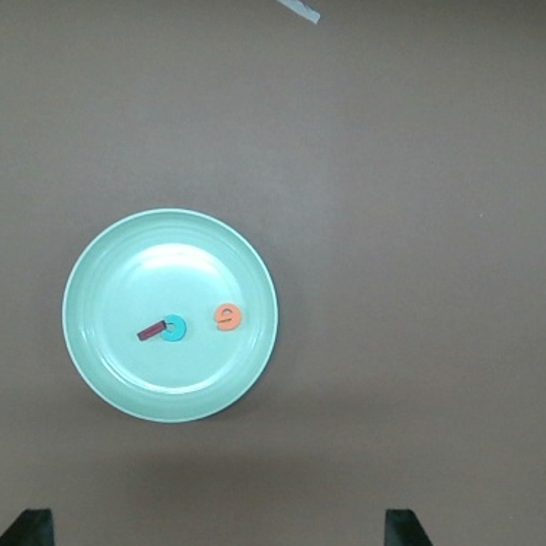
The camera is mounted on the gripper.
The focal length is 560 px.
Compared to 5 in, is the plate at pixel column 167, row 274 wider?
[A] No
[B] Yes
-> B
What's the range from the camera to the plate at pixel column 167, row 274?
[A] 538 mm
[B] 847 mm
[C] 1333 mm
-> A
